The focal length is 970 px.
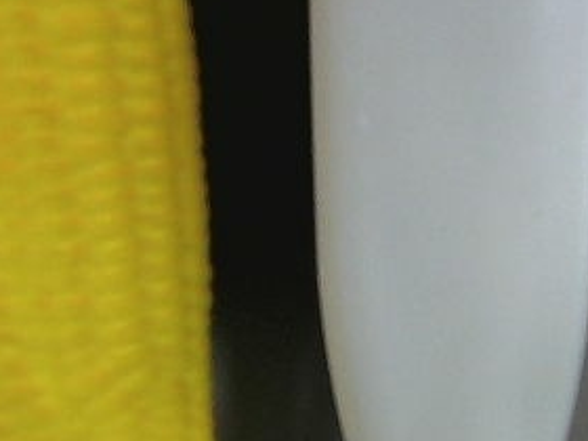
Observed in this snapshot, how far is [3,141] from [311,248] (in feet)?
0.224

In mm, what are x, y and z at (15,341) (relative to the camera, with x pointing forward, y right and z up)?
(132, -37, -16)

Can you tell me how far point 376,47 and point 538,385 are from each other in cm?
4.4

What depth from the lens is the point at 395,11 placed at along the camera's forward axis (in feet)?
0.350

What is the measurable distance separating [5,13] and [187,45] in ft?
0.087

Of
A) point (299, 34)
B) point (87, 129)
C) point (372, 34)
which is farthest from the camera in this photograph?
point (299, 34)

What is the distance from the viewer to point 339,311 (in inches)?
4.56

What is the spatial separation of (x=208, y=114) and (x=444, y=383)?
0.261 feet

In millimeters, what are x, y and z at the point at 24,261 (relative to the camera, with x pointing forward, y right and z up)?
(130, -35, -5)

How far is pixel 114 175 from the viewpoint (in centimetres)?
13.2

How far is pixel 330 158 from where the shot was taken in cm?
11.3

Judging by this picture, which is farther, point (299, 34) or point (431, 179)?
point (299, 34)

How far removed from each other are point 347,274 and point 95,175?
3.8cm

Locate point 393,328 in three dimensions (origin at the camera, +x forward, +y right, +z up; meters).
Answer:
(0.112, 0.012, -0.013)

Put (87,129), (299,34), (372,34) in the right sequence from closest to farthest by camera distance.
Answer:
(372,34), (87,129), (299,34)

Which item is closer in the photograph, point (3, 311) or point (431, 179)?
point (431, 179)

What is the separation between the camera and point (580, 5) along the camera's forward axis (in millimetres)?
108

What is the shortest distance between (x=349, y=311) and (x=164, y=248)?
35mm

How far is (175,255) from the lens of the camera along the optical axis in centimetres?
14.0

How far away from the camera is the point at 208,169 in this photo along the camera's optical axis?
6.90 inches

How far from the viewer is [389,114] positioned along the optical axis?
108 millimetres

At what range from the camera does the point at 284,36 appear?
0.173m
